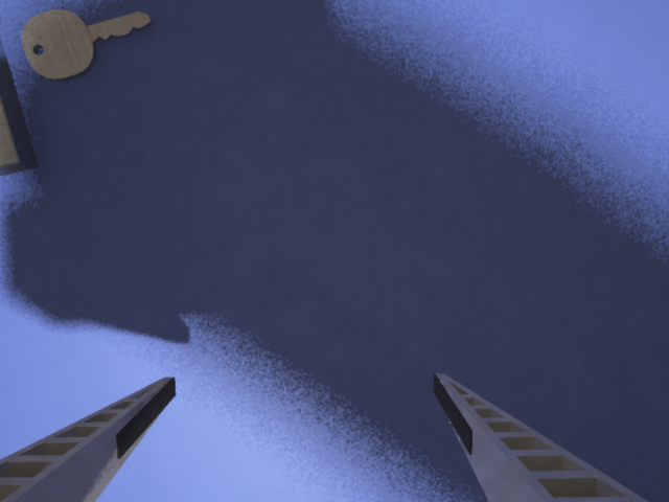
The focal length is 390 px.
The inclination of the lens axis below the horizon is 85 deg.
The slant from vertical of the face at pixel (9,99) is 0 deg.
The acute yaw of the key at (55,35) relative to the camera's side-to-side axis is 18 deg.
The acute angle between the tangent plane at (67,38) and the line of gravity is 90 deg.
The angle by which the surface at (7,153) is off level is 0 deg.
